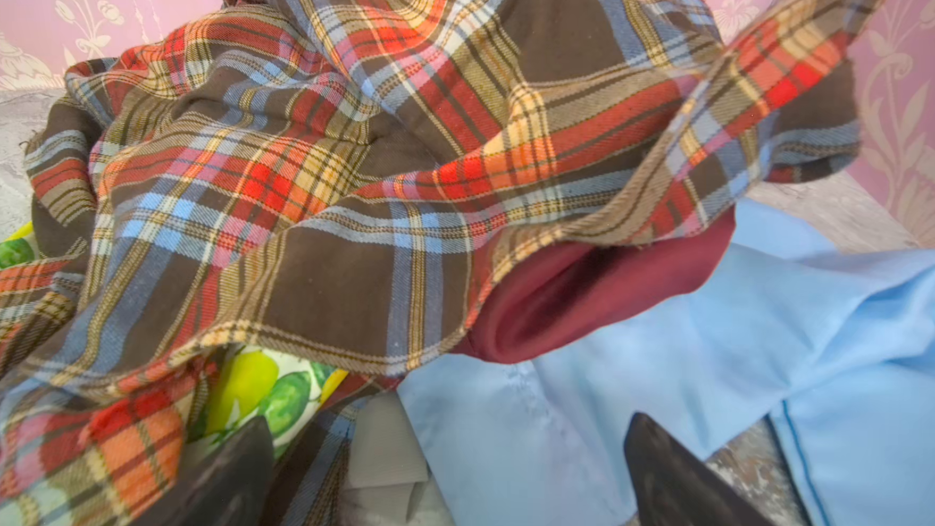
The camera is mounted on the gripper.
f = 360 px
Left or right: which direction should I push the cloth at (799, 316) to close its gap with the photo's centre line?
left

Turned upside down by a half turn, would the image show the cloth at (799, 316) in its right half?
no

